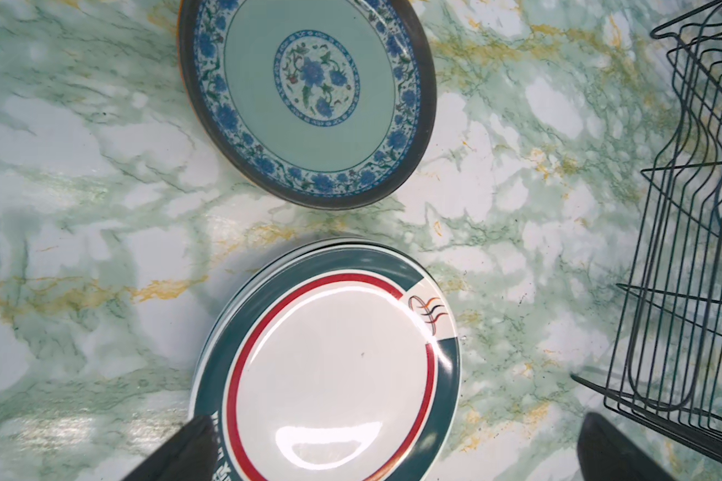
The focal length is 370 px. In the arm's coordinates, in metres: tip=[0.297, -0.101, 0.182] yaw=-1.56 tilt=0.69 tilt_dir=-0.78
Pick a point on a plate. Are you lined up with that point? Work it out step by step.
Plate: at (304, 54)
Where the gripper would land if it went straight down: (265, 311)
Error right in the picture: about 0.020 m
Error up in the picture: about 0.145 m
Picture right, in the arm's axes = (cos(yaw), sin(yaw)) = (cos(-1.56), sin(-1.56)) = (0.011, -1.000)
Picture up, in the arm's axes = (-sin(yaw), cos(yaw)) = (1.000, 0.011)
Move = error right * picture right + error up * picture up = 0.020 * (0.011, -1.000) + 0.145 * (1.000, 0.011) = (0.145, -0.018) m
Target = tip + move = (0.297, -0.101) + (0.145, -0.018) = (0.442, -0.119) m
Distance to move = sqrt(0.145^2 + (-0.018)^2) = 0.146 m
Lined up (within 0.02 m)? 0.146 >= 0.02, so no
